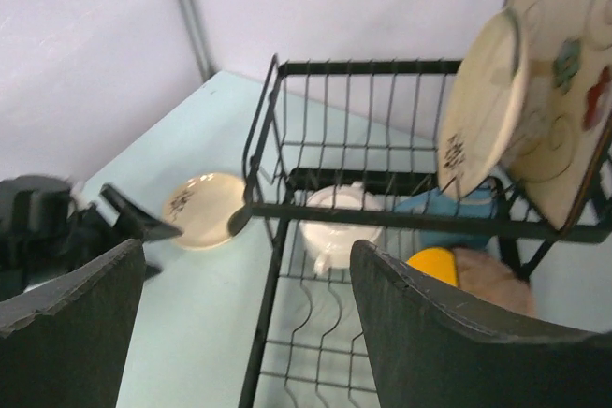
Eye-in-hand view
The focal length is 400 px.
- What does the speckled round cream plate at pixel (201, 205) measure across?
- 123 mm
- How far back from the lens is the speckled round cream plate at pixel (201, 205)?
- 669 mm
